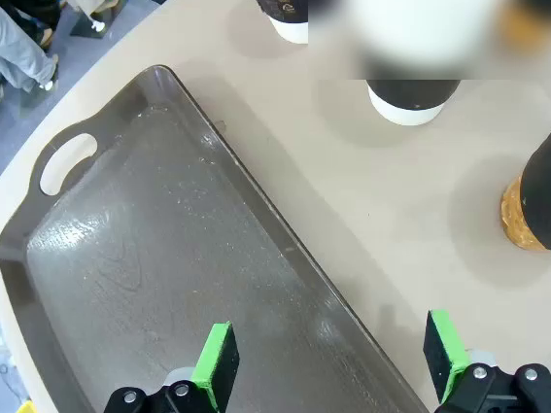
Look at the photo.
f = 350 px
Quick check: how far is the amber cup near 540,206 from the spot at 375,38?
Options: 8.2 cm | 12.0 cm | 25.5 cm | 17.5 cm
12.0 cm
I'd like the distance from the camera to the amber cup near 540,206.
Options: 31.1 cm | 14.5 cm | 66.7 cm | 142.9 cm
14.5 cm
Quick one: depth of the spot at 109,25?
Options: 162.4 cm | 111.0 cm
162.4 cm
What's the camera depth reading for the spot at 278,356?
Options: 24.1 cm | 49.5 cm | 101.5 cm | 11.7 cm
24.1 cm
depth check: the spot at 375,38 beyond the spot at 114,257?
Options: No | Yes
No
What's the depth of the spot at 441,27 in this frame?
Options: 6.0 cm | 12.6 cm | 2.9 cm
12.6 cm
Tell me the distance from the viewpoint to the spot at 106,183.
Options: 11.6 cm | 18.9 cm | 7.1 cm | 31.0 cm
31.0 cm
